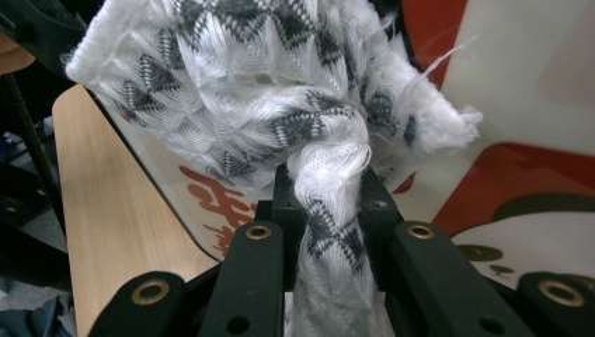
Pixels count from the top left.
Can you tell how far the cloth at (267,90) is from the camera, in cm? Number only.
7.6
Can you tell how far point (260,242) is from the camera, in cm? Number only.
6.7
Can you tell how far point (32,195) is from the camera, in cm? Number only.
119.8
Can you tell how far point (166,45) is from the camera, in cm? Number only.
7.4
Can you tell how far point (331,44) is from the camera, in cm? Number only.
6.8
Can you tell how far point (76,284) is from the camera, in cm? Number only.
29.1
